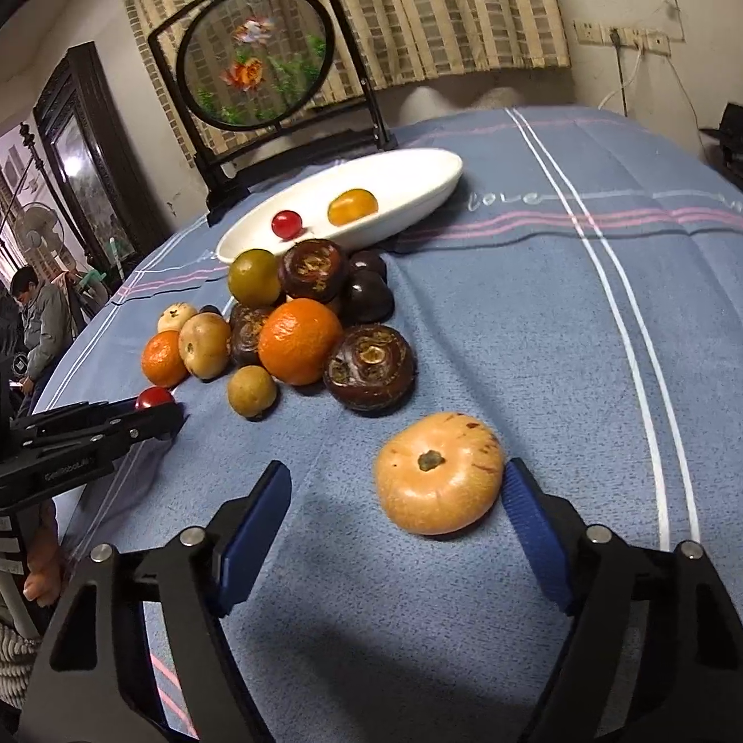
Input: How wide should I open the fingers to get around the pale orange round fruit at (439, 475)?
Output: roughly 4.5 centimetres
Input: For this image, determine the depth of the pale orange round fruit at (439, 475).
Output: roughly 10.4 centimetres
